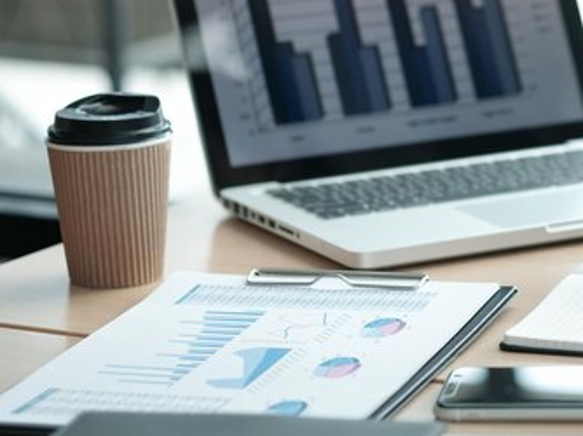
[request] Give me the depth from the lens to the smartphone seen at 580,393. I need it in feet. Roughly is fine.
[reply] 4 feet
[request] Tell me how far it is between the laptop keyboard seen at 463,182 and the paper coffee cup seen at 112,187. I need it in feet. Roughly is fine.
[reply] 1 foot
